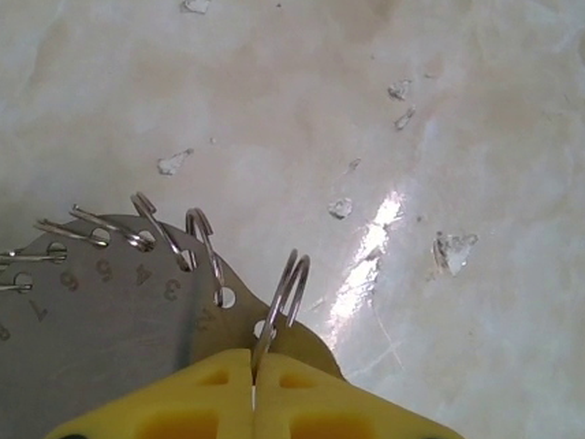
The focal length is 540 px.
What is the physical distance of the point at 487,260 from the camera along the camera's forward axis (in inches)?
7.40

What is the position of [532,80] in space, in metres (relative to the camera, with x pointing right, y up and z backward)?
(0.089, 0.052, -0.204)

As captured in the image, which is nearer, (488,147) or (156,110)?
(156,110)

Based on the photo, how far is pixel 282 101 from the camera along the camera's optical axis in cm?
16.7

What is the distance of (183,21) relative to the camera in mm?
159

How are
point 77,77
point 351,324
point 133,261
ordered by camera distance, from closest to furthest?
point 133,261 < point 77,77 < point 351,324

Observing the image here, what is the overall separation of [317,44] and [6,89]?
0.096 m

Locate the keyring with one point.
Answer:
[56,346]

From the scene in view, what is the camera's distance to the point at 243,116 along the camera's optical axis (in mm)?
162

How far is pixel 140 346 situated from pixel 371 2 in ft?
0.453

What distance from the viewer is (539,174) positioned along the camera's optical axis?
20.0cm

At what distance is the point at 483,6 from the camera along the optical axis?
0.199m

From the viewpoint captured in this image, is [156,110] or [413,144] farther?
[413,144]

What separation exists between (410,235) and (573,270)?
67 millimetres

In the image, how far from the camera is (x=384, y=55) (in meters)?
0.182

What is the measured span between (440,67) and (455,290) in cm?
7.7

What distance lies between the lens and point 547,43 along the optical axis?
20.8 centimetres

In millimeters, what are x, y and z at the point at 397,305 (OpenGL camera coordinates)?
(33, -27, -174)
